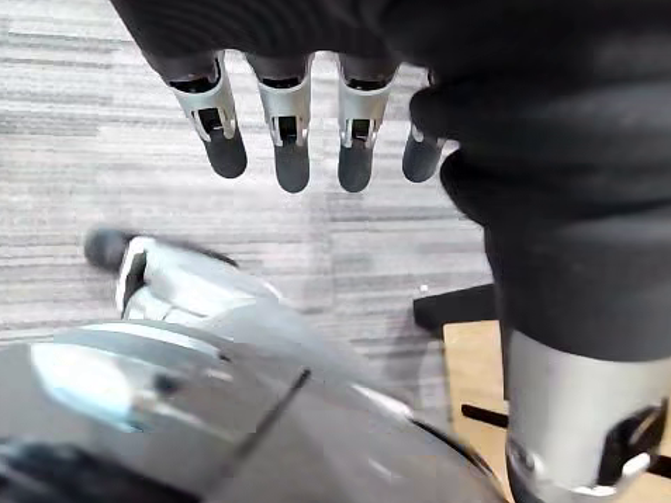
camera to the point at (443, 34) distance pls Around 5.6 centimetres
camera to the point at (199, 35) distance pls Around 9.4 centimetres
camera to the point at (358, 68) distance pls Around 14.1 centimetres
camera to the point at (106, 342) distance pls Around 12.9 centimetres
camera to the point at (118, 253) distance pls Around 55.1 centimetres
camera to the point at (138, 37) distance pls Around 9.9 centimetres
